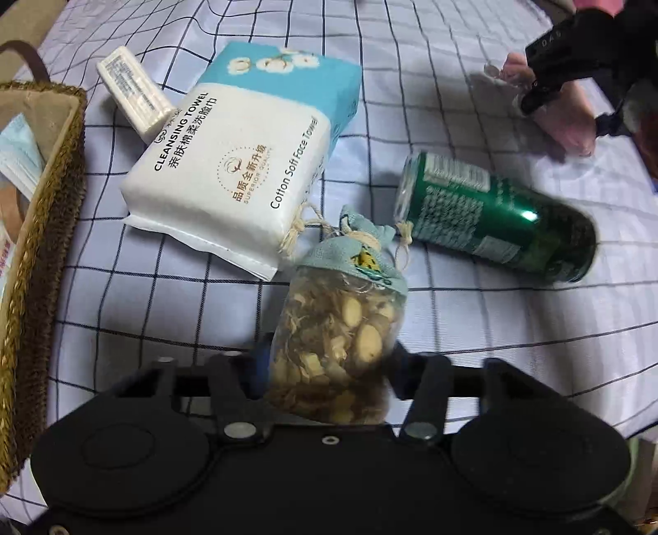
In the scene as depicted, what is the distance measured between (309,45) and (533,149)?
0.736 ft

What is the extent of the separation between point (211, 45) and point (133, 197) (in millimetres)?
179

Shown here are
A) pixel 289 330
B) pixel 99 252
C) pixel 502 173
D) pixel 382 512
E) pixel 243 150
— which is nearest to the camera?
pixel 382 512

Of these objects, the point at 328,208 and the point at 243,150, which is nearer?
the point at 243,150

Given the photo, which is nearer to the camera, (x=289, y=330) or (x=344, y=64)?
(x=289, y=330)

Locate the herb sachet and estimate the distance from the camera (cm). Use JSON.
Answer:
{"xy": [344, 329], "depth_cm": 11.6}

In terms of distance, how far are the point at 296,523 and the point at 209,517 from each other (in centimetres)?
1.5

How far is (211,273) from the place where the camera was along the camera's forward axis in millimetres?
176

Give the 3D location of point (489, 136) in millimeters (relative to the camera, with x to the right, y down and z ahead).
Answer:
(135, -115, 224)

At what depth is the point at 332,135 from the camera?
176 millimetres

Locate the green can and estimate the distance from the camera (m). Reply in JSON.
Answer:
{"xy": [494, 214], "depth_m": 0.156}

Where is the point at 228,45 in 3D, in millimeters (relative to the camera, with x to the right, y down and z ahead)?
(-76, -164, 173)

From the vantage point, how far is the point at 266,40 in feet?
0.739

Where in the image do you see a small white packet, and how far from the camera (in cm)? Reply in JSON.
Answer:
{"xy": [134, 99], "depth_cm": 13.9}

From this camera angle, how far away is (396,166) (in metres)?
0.216

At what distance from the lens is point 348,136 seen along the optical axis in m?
0.217

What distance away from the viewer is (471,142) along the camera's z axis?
222 millimetres

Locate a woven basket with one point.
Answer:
[37, 264]

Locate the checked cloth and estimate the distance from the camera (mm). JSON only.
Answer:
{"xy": [473, 329], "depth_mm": 173}

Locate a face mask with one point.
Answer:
[21,152]

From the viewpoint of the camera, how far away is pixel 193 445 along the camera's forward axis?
51 mm

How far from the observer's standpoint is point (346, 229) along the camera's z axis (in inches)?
5.64

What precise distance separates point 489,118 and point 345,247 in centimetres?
20.7
